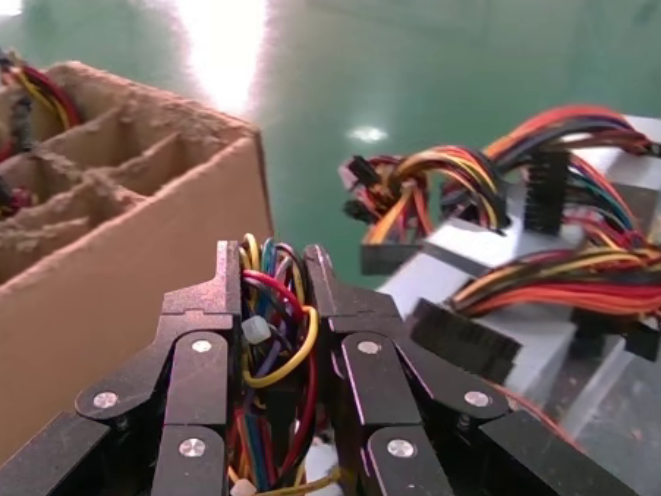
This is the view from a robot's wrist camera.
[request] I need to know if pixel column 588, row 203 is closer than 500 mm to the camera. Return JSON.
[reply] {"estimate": true}
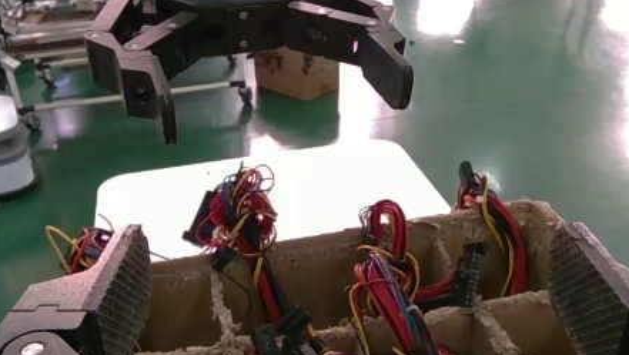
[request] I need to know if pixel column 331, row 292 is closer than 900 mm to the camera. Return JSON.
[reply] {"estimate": true}
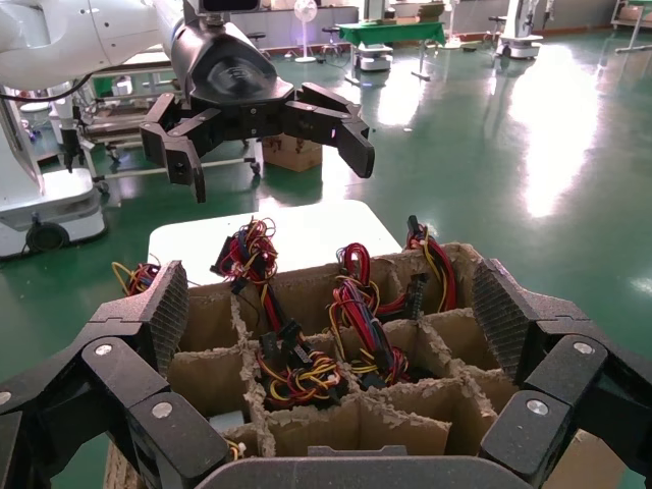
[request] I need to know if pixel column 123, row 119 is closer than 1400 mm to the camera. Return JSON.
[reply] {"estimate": false}
